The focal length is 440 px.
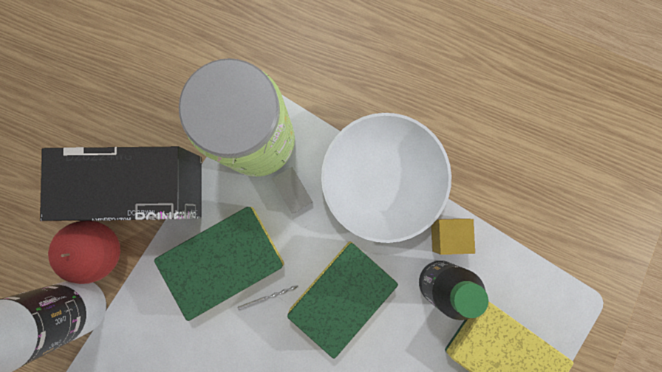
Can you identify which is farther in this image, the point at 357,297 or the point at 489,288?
the point at 489,288

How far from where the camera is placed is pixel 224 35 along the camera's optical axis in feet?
1.643

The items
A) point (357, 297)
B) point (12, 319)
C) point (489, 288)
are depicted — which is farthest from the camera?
point (489, 288)

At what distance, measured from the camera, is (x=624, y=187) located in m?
0.499

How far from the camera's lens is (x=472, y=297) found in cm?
38.5

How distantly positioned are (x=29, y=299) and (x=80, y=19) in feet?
1.020

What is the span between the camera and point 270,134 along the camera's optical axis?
34.0cm

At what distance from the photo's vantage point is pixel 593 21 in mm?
1190

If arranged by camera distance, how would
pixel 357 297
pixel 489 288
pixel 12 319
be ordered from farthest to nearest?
1. pixel 489 288
2. pixel 357 297
3. pixel 12 319

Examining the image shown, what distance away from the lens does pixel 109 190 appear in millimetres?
406

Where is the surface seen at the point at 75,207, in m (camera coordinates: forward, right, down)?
(0.405, -0.234, 0.020)

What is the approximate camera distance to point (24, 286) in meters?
0.480

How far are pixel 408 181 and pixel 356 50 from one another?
0.528 ft

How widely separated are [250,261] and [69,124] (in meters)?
0.257

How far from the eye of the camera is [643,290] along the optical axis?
3.768 ft

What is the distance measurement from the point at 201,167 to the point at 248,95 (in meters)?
0.174

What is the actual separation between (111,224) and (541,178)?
0.482 meters

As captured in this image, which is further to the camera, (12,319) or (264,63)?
(264,63)

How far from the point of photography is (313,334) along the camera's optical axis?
17.69 inches

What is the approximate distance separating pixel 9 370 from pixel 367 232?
12.85 inches

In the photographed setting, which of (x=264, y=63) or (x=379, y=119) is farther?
(x=264, y=63)

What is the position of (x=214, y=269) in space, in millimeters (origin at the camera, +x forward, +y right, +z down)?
(458, -121, 87)

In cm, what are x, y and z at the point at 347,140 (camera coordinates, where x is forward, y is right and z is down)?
(47.5, 1.8, -4.9)
